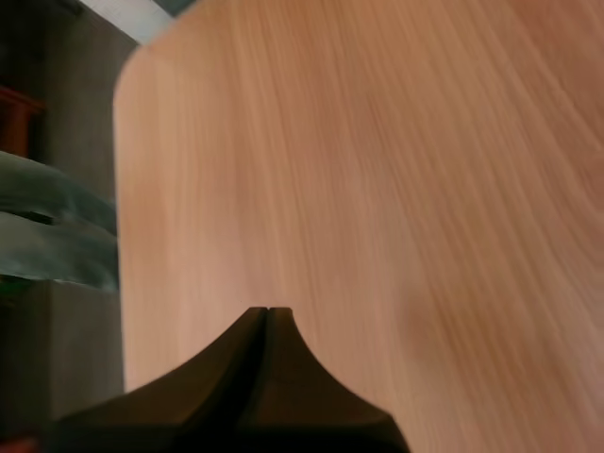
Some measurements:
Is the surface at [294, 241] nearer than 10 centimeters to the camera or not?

no

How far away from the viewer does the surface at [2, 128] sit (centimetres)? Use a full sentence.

The distance from the camera to the surface at [2, 128] comes out to 164.0 centimeters.

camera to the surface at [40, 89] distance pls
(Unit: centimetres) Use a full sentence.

The camera sees the surface at [40, 89] at a depth of 192.7 centimeters.

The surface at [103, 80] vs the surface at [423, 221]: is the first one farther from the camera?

yes

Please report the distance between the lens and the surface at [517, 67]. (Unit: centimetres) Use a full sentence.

The distance between the lens and the surface at [517, 67] is 17.2 centimeters.

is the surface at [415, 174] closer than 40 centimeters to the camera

yes

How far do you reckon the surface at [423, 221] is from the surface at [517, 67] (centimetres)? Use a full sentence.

distance from the surface at [423, 221] to the surface at [517, 67] is roughly 8.5 centimeters

